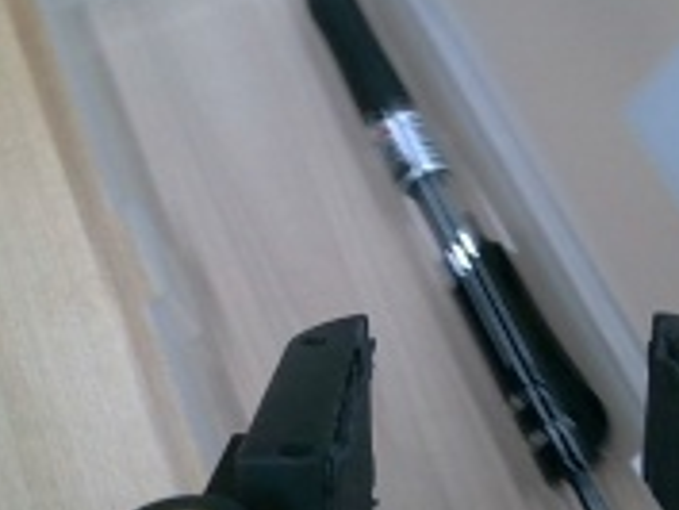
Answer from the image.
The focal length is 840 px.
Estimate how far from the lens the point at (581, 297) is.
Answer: 6.5 inches
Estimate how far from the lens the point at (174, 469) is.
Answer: 6.3 inches
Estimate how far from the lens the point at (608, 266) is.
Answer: 6.5 inches
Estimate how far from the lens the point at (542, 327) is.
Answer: 6.2 inches
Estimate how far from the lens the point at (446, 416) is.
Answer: 6.2 inches
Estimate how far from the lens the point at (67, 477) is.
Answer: 6.4 inches
